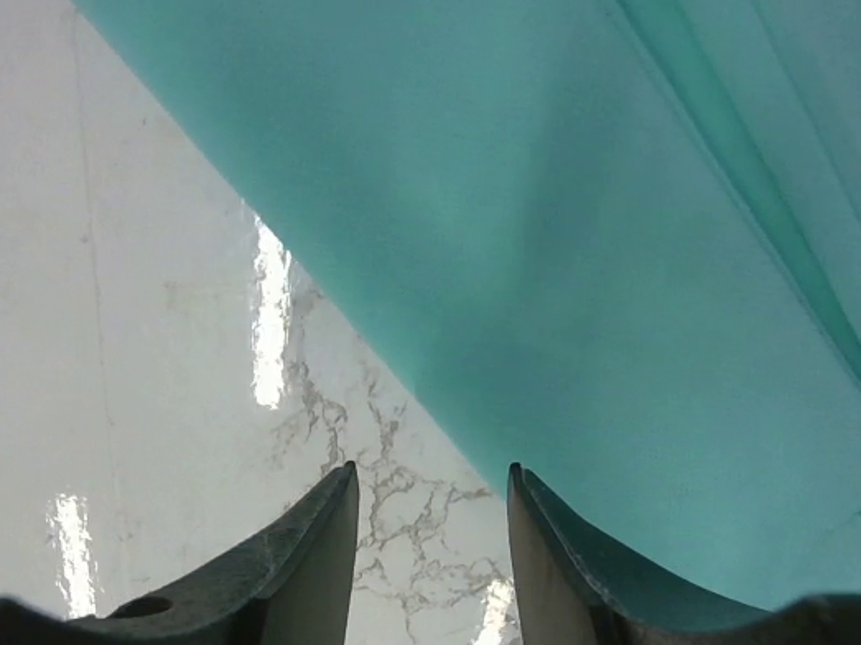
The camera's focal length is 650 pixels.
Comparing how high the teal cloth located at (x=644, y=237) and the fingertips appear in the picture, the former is higher.
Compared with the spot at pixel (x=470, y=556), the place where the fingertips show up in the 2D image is higher.
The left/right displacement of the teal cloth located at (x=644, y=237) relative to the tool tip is 0.056 m to the right.
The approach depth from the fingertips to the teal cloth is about 0.057 m.
